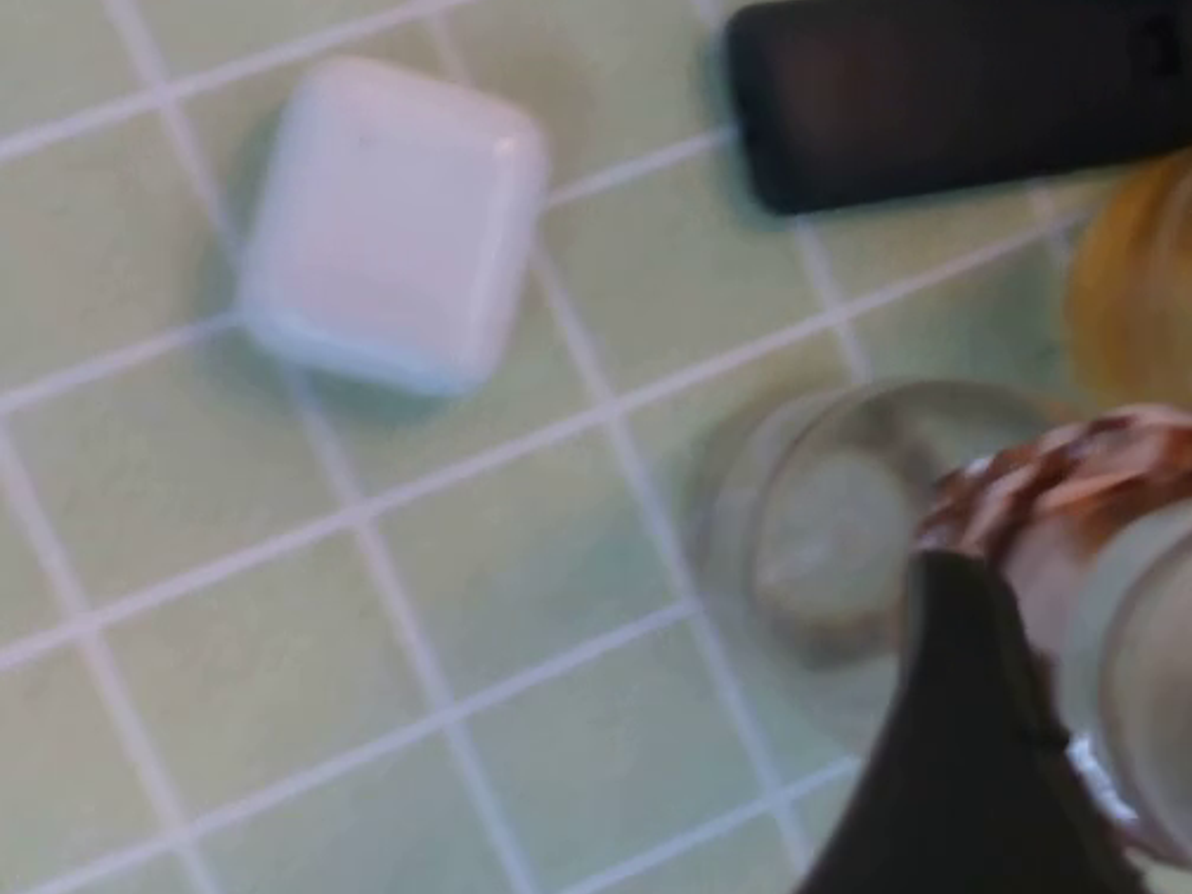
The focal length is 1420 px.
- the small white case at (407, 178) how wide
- 4.4 centimetres
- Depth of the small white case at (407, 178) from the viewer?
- 23.5 centimetres
